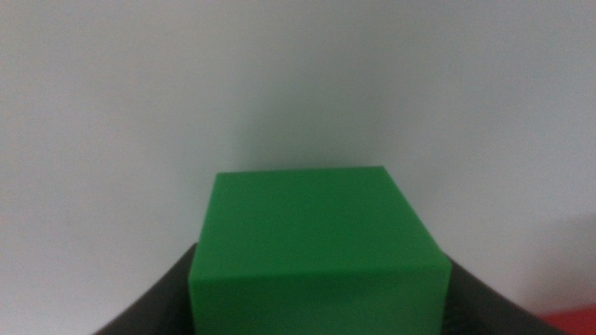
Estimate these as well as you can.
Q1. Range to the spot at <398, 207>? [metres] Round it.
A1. 0.12 m

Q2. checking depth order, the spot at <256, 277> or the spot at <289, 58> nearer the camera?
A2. the spot at <256, 277>

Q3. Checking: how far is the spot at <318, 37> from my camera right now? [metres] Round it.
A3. 0.13 m

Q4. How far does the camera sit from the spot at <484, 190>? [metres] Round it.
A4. 0.16 m

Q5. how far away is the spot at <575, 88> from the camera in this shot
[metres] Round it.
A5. 0.15 m

